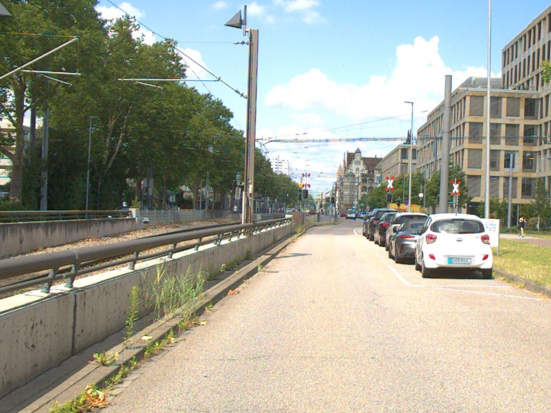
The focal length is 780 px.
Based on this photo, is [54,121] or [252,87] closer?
[252,87]

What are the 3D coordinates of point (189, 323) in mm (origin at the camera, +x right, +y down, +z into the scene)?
(-1141, 1490, 10507)

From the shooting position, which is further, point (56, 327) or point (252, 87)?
point (252, 87)

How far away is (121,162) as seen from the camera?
267 feet

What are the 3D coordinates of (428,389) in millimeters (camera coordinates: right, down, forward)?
(1342, 1531, 6740)

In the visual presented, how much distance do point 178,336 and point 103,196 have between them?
2715 inches

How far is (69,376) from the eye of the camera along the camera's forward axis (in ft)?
22.3

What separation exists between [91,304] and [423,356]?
3495 millimetres

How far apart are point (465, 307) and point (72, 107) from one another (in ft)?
202

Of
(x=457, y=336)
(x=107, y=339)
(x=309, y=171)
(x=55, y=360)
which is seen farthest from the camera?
(x=309, y=171)

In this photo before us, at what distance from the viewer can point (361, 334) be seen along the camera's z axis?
9898 millimetres

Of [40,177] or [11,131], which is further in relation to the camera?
[40,177]

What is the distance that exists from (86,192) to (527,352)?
66.2 meters

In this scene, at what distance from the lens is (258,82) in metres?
24.3

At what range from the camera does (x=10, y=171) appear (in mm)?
65536

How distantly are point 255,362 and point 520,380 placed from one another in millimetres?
2653

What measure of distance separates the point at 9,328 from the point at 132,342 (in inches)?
97.0

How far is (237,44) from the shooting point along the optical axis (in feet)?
80.3

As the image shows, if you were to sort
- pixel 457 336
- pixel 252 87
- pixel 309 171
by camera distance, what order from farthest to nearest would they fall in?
pixel 309 171
pixel 252 87
pixel 457 336

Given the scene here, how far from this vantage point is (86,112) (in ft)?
239

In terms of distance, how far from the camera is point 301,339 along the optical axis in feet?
31.3

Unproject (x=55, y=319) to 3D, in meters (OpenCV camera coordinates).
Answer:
(-1.93, 0.95, 7.03)

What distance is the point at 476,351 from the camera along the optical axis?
8.61 metres
